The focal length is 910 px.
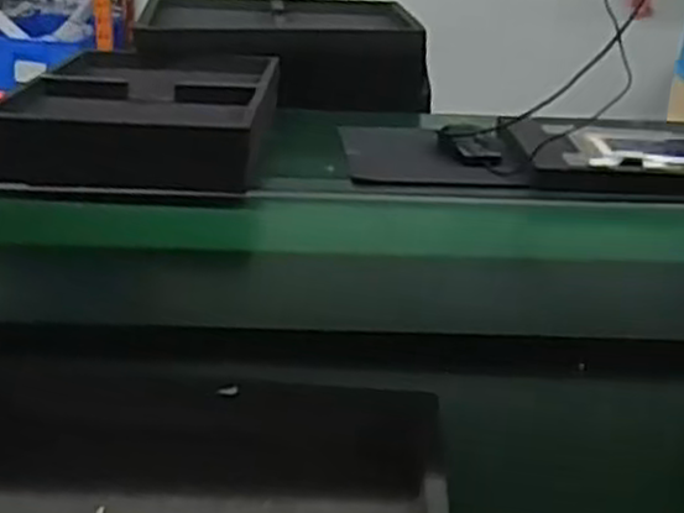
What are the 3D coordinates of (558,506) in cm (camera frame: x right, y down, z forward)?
(20.9, 24.1, 89.8)

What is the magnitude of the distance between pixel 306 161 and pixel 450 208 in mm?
197

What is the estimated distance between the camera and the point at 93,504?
0.49m

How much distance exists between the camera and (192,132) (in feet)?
3.21

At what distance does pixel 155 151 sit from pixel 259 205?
131 mm

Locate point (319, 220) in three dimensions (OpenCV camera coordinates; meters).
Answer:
(-0.025, -0.040, 1.020)

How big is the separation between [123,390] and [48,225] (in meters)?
0.45

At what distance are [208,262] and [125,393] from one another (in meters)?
0.44

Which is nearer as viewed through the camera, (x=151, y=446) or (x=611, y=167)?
(x=151, y=446)

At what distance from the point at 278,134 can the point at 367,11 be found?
16.61 inches

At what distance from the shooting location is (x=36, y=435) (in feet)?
1.91

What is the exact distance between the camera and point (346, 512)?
1.655 ft

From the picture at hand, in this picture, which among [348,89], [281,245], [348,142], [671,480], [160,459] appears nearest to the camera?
[160,459]

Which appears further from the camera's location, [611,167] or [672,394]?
[611,167]

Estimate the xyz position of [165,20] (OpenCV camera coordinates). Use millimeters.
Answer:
(-275, -368, 1394)

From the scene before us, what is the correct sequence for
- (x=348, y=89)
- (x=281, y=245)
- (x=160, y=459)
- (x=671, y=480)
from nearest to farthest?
(x=160, y=459)
(x=671, y=480)
(x=281, y=245)
(x=348, y=89)

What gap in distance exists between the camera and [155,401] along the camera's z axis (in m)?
0.61

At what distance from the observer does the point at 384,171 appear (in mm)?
1069

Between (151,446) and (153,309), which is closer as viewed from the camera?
(151,446)

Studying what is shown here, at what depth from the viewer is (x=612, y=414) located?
89.3cm

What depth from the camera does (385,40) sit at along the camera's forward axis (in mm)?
1359

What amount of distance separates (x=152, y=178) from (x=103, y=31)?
1986mm

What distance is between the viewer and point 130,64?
4.263 ft
